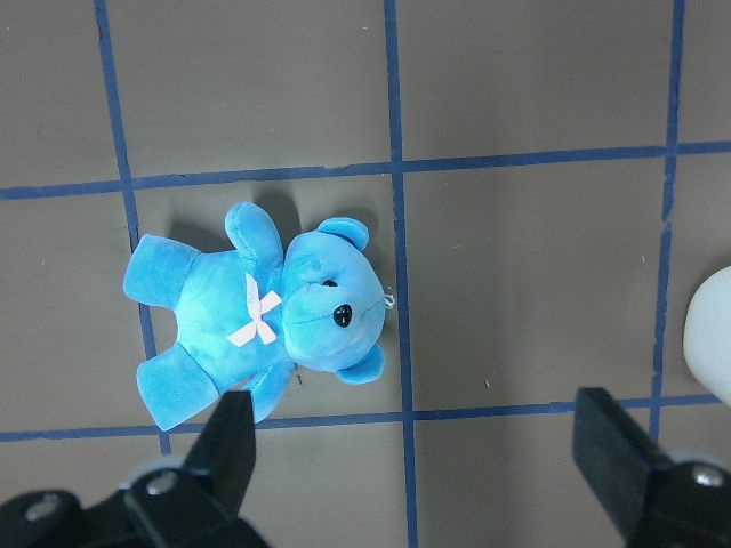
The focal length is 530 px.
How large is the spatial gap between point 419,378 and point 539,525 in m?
0.188

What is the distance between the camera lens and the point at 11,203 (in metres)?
0.463

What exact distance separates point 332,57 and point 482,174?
0.531ft

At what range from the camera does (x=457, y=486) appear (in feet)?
1.646

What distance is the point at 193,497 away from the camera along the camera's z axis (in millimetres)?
98

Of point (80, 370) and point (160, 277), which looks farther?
point (80, 370)

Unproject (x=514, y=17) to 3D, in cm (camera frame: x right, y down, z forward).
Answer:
(12.1, -21.5, 44.3)

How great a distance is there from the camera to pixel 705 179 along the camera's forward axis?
1.526ft

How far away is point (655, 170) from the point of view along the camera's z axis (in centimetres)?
46.3

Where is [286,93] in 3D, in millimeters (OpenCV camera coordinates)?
(-72, -154, 451)

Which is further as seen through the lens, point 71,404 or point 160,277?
point 71,404

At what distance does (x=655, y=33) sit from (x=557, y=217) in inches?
6.82

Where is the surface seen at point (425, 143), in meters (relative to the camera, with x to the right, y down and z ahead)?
(0.048, -0.112, 0.457)

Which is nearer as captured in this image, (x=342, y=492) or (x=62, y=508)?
(x=62, y=508)

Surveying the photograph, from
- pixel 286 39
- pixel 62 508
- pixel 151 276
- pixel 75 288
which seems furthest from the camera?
pixel 75 288

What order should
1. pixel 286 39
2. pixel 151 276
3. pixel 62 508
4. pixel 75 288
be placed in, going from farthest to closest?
pixel 75 288, pixel 286 39, pixel 151 276, pixel 62 508

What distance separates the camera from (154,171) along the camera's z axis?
1.508ft

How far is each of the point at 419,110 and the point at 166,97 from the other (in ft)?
0.712

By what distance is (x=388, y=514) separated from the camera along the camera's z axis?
50.5 centimetres

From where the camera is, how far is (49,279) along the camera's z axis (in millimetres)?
473

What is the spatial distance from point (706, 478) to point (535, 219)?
38.3 centimetres

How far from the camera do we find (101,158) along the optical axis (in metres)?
0.458

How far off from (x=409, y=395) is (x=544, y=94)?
292 millimetres
